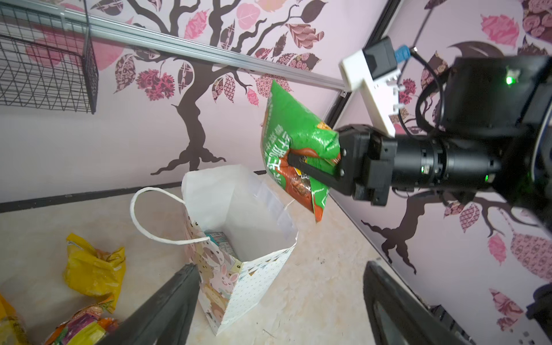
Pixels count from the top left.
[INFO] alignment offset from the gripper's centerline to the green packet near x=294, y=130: Right 18 mm and up 28 mm
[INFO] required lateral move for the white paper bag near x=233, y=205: Left
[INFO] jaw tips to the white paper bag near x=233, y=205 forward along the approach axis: 351 mm
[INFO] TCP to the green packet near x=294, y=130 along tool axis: 131 mm
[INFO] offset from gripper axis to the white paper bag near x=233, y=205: Left 116 mm and down 233 mm
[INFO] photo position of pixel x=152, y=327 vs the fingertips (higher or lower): Lower
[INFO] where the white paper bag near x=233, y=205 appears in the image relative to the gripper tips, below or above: Above
